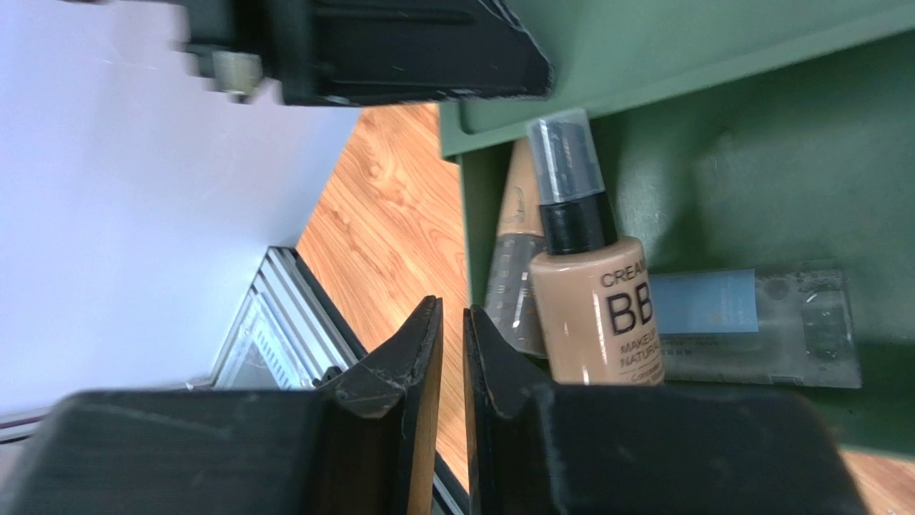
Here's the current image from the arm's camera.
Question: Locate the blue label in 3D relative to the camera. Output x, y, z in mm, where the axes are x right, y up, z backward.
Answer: [97, -22, -147]

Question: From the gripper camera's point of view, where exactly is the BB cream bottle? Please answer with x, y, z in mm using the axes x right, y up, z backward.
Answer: [44, -17, -140]

